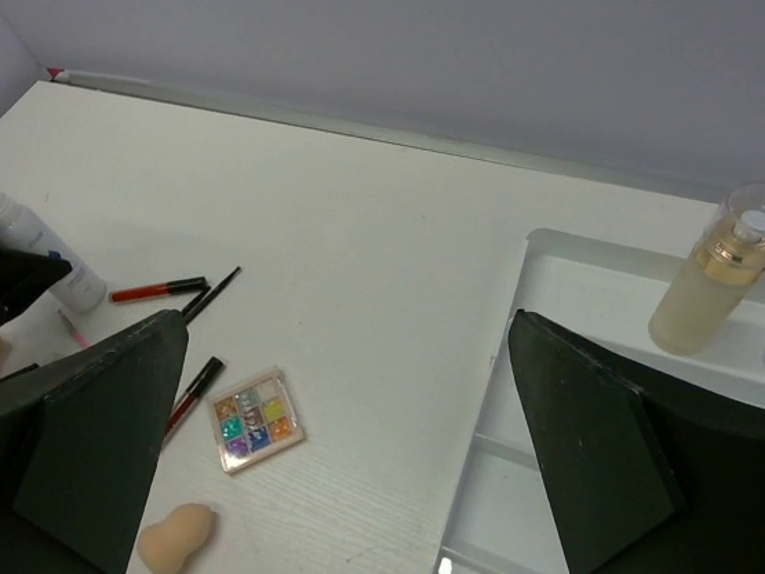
If a person described the bottle at (13, 225) as being to the left of the red lip tube at (193, 284) here, did they get it right?
Yes.

To shift the view from the red lip tube at (193, 284) toward the bottle at (13, 225), should the camera pan left or right?
Left.

A caption banner slides in from one edge of the photo. From which edge, top or bottom, must it come to cover the colourful palette at (255, 422) before the red lip tube at (193, 284)?
Bottom.

Counting pixel rows from the top of the image, which of the red lip tube at (193, 284) or the colourful palette at (255, 422) has the lower row index?
The red lip tube.

